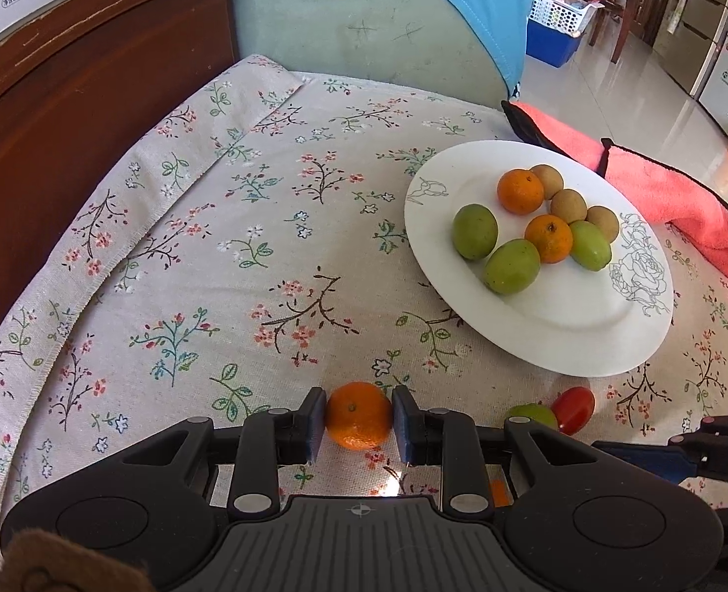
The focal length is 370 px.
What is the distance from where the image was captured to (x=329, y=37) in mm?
328

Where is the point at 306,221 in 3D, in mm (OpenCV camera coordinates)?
(-37, -48, 235)

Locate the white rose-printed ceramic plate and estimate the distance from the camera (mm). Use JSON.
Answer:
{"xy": [585, 341], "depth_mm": 182}

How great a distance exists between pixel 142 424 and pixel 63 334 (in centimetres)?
8.0

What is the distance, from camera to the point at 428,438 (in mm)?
103

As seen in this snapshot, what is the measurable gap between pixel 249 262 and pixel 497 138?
0.249 metres

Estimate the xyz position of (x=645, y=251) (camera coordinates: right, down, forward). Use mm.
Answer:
(213, -35, 219)

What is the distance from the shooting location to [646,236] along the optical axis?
0.226 meters

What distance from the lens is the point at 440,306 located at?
0.663 feet

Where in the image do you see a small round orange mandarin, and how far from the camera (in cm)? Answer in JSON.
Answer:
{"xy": [358, 414], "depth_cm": 13.9}

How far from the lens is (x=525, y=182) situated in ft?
0.735

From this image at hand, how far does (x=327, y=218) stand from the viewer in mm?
237

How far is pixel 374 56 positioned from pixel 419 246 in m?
0.264

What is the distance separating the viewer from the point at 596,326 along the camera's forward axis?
0.628 ft

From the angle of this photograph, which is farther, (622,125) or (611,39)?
(611,39)

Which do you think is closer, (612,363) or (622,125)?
(612,363)

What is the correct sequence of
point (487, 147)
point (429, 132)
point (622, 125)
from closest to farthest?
1. point (487, 147)
2. point (429, 132)
3. point (622, 125)

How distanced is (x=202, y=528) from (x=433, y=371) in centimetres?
14.7

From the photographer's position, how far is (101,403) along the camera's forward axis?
0.539ft
